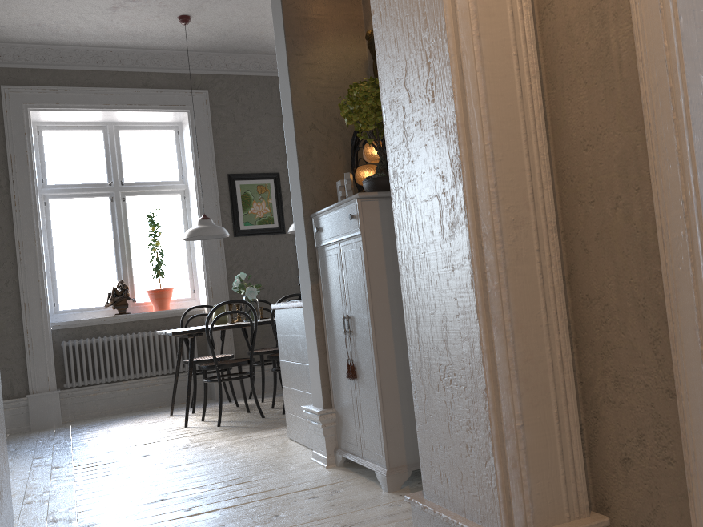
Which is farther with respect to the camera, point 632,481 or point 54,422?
point 54,422

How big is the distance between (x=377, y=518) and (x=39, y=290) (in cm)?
461

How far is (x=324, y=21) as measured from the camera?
12.5 feet

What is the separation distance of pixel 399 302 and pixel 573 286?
5.12 feet

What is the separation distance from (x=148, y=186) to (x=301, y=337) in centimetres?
366

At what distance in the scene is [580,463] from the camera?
1.54 m

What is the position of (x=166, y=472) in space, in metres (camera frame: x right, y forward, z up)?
(-1.01, 3.94, -1.14)

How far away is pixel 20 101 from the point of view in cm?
636

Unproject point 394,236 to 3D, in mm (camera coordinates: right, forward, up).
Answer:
(191, 3138, 119)

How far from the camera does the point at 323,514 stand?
2.81 meters

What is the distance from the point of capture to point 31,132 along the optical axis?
6.39m

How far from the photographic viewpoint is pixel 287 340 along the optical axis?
14.2ft

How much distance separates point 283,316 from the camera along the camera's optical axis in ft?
14.3

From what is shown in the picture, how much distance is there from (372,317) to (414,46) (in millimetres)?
1573

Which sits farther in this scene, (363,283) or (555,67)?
(363,283)

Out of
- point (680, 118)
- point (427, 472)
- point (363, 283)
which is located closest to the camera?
point (680, 118)

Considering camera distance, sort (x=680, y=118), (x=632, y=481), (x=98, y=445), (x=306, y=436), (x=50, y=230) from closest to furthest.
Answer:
(x=680, y=118)
(x=632, y=481)
(x=306, y=436)
(x=98, y=445)
(x=50, y=230)

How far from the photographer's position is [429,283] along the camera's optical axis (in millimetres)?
1705

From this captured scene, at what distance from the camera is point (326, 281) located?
3573 millimetres

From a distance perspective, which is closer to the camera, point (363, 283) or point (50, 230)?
point (363, 283)

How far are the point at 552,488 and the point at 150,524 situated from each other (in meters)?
2.03

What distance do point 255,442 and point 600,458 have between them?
3226 mm

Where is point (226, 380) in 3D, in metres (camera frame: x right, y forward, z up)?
(-0.93, 5.34, -0.87)
